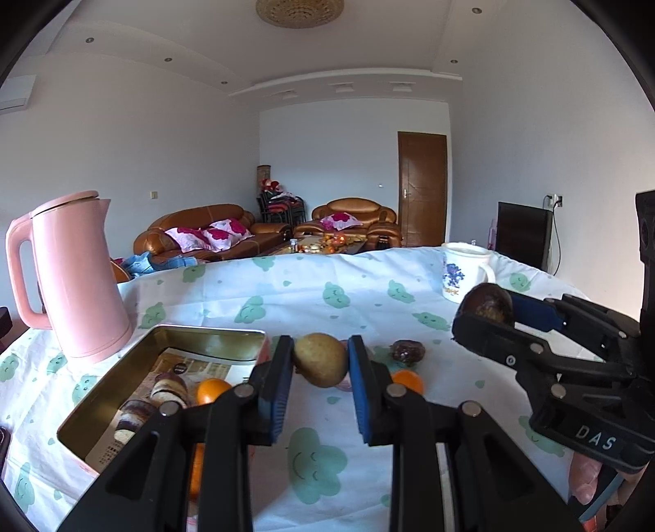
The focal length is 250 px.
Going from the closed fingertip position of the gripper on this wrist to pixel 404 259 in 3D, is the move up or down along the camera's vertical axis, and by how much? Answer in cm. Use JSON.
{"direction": "up", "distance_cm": 7.7}

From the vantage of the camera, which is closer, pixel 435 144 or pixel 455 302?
pixel 455 302

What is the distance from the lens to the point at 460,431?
57 mm

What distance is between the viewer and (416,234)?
13.718 feet

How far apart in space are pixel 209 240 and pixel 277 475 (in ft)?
8.71

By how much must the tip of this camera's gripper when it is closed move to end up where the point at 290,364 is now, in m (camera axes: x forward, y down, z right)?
(-0.027, 0.002, -0.013)

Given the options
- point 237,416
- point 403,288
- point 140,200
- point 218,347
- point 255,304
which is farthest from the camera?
point 140,200

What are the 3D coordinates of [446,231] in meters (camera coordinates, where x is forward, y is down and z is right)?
(4.025, -0.869, 2.263)

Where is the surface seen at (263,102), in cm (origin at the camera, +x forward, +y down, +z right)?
(371.0, -328.4, -106.6)

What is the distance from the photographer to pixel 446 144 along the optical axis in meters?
3.52

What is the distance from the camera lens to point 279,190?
4.17 m

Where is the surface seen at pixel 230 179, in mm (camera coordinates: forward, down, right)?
(3673, -1633, -1465)

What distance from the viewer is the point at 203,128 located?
9.376 feet

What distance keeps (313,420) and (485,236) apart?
124.49 inches

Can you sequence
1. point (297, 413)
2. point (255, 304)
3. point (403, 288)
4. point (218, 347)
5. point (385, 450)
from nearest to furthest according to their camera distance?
point (385, 450)
point (297, 413)
point (218, 347)
point (255, 304)
point (403, 288)

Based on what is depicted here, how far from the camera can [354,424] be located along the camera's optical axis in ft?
0.61

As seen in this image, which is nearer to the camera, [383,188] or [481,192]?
[481,192]

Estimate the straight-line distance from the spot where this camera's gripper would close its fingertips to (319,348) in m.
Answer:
0.03

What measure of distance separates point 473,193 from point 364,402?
12.022 feet

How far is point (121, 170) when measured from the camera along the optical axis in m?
1.80

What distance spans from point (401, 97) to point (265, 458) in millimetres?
4905

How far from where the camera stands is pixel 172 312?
14.28 inches

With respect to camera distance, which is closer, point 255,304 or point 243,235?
point 255,304

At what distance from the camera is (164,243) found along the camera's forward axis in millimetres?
2123

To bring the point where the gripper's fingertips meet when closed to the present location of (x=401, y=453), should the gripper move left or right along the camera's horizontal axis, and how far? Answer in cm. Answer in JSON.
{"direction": "right", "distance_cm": 2.1}

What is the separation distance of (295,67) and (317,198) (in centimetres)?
238.8

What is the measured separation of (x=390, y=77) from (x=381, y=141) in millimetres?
1247
